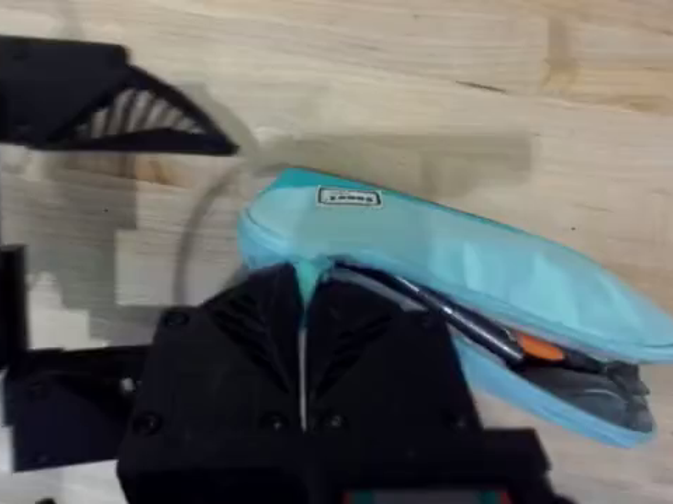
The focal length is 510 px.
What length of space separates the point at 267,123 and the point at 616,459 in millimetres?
308

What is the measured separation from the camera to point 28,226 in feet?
1.028

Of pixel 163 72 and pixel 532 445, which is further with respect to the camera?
pixel 163 72

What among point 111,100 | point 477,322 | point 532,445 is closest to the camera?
point 532,445

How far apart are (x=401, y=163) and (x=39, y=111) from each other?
8.08 inches

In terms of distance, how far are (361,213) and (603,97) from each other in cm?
18.2

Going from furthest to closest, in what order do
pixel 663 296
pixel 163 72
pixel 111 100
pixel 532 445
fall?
1. pixel 663 296
2. pixel 163 72
3. pixel 111 100
4. pixel 532 445

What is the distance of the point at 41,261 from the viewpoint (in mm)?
316

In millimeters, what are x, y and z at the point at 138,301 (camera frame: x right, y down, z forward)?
(-127, 32, 321)

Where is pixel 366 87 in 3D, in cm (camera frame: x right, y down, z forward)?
(1.8, -10.0, 31.3)

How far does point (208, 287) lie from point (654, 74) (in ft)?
0.982

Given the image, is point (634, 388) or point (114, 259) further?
point (114, 259)

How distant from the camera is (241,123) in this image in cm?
31.2

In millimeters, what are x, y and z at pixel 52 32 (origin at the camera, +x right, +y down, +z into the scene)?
(-175, -136, 302)

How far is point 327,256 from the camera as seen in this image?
22.0cm

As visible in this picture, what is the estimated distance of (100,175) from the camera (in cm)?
31.2

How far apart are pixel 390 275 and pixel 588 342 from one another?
0.094m

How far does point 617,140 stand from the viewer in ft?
1.055

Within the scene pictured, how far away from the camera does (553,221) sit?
32.5cm

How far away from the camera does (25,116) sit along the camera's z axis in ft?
0.555

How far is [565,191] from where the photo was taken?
32.4 cm

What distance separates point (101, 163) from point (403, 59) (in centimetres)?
19.7

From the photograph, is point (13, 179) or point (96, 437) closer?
point (96, 437)
